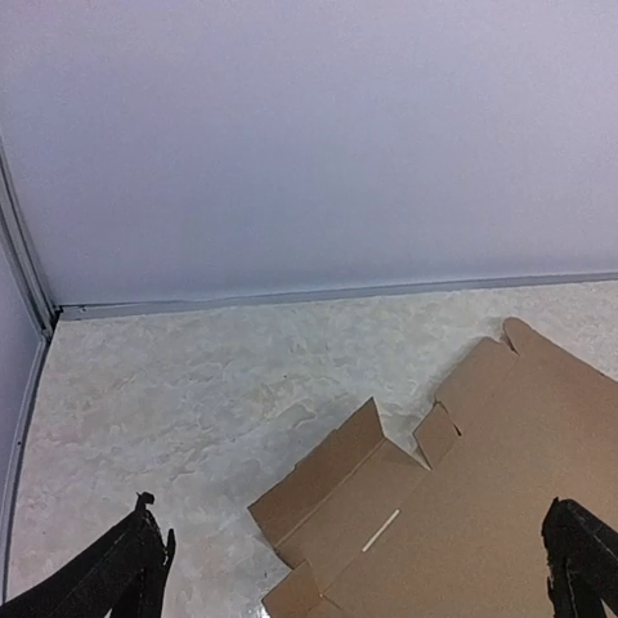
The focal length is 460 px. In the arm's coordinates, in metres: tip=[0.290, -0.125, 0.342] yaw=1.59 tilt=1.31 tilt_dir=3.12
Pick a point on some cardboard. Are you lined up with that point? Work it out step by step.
Cardboard: pixel (381, 537)
Where the gripper would land if it went straight down: below the picture
Gap right in the picture ≈ 0.075 m
Gap up in the picture ≈ 0.122 m
Picture right, in the arm's axes = (cos(yaw), sin(yaw)) = (cos(1.59), sin(1.59)) = (-0.019, 1.000)
Picture up, in the arm's axes = (-sin(yaw), cos(yaw)) = (-1.000, -0.019)
Move = gap right × picture right + gap up × picture up = 0.075 × (-0.019, 1.000) + 0.122 × (-1.000, -0.019) = (-0.123, 0.073) m
New position = tip + move = (0.290, -0.125) + (-0.123, 0.073) = (0.167, -0.052) m
Distance to move = √((-0.123)² + 0.073²) = 0.143 m
Lined up (within 0.02 m)? 0.143 ≥ 0.02, so no
